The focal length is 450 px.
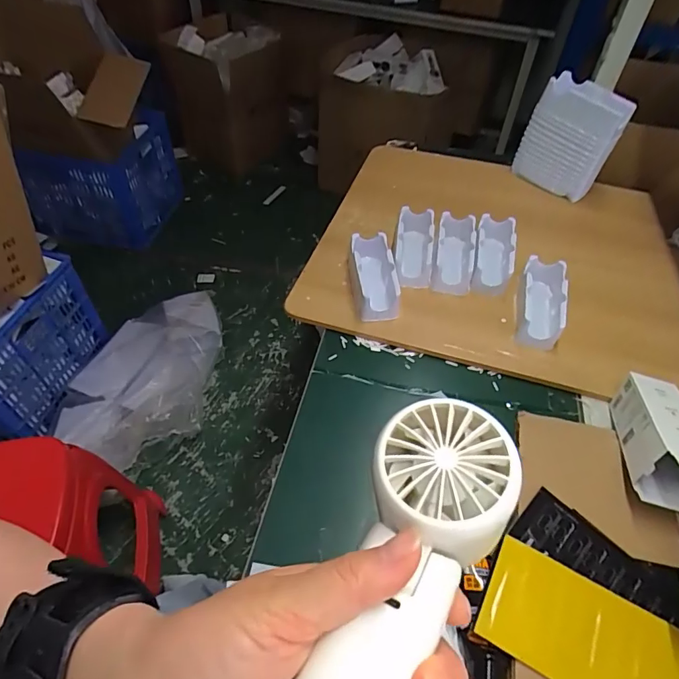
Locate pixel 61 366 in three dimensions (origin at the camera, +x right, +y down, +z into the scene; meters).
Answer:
(-0.837, 0.082, 1.361)

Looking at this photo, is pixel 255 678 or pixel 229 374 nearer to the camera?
pixel 255 678

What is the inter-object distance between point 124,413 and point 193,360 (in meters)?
0.250

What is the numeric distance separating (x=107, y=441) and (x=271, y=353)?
0.585m

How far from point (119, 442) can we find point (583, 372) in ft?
3.782

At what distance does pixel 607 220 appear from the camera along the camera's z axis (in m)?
0.953

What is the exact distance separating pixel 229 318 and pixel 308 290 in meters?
0.935

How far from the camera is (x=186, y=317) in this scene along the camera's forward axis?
5.055ft

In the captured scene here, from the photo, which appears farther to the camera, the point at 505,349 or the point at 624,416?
the point at 505,349

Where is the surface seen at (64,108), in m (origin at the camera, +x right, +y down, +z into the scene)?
(-0.931, -0.781, 1.530)

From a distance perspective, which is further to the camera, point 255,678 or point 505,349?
point 505,349

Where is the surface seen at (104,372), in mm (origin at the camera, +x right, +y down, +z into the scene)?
(-736, 105, 1419)

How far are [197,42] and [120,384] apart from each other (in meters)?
1.515

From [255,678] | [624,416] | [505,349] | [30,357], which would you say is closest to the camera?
[255,678]

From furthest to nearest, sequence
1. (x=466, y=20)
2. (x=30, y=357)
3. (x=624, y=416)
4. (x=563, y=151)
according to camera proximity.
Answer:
(x=466, y=20) → (x=30, y=357) → (x=563, y=151) → (x=624, y=416)

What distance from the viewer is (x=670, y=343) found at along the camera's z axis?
2.424 ft

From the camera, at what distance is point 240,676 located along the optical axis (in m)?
0.138

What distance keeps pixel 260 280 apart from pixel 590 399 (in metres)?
1.297

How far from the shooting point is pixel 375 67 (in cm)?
215.7

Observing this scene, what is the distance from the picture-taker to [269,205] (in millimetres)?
2152

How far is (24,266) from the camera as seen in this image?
1143mm

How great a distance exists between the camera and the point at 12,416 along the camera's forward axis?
1208 mm

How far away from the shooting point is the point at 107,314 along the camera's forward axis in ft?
5.804
